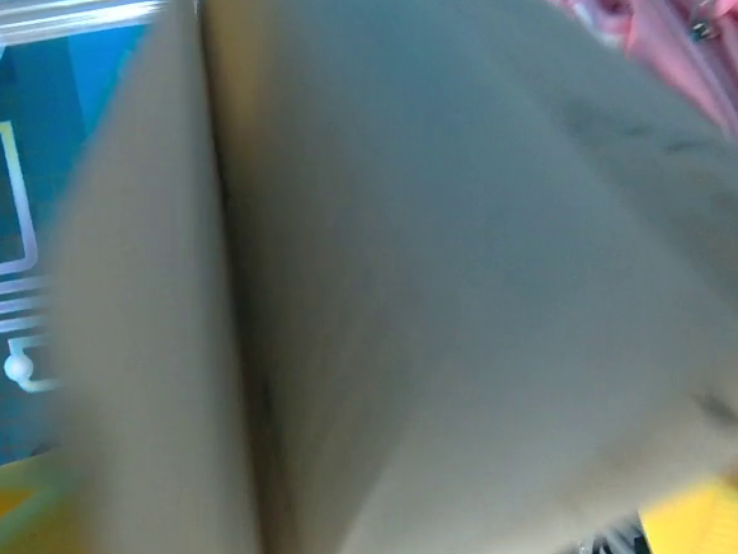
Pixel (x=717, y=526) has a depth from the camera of 0.067 m.
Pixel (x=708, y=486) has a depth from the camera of 0.070 m.
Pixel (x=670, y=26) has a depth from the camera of 0.228 m.
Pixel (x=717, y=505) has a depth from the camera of 0.067 m.
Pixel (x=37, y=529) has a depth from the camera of 0.065 m.
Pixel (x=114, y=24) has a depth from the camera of 0.645 m.
